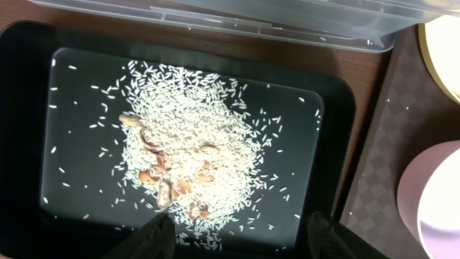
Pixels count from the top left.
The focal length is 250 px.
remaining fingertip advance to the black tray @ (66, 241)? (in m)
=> About 0.088 m.
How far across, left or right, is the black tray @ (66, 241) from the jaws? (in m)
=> Left: 0.157 m.
